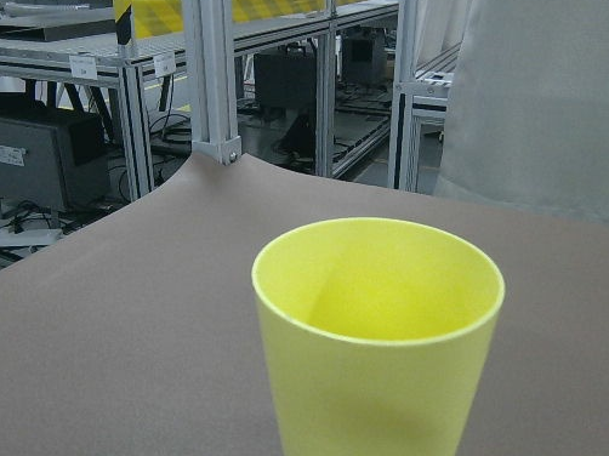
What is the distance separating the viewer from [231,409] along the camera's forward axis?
0.827 feet

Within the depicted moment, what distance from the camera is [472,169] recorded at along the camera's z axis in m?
0.998

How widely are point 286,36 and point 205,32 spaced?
1.507 metres

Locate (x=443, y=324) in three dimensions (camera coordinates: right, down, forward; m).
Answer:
(0.050, 0.035, 0.205)

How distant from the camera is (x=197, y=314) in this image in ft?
1.046

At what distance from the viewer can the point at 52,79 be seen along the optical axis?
1.383 m

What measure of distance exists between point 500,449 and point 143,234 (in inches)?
10.85

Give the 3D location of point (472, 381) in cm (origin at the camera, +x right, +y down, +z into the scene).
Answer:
(5.0, 4.6, 17.0)

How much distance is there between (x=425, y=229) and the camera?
0.663 feet

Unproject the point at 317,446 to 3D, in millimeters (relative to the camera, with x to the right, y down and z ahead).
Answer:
(4, 68, 177)

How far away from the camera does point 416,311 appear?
21.3 cm

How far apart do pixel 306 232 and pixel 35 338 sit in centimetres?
18.2

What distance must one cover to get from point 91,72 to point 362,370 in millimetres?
1325

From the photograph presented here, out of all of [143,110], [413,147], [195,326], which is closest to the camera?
[195,326]

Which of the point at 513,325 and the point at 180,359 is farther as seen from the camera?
the point at 513,325

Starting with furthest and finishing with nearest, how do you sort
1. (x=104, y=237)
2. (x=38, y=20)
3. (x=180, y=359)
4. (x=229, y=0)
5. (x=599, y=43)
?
(x=38, y=20)
(x=599, y=43)
(x=229, y=0)
(x=104, y=237)
(x=180, y=359)

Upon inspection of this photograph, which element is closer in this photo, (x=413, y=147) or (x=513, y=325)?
(x=513, y=325)

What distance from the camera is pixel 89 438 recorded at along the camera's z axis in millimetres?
238

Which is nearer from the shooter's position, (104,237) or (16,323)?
(16,323)

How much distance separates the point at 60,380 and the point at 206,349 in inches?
2.75

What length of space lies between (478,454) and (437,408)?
83 mm

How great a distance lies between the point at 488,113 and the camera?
0.952 m

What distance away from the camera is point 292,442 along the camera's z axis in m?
0.188
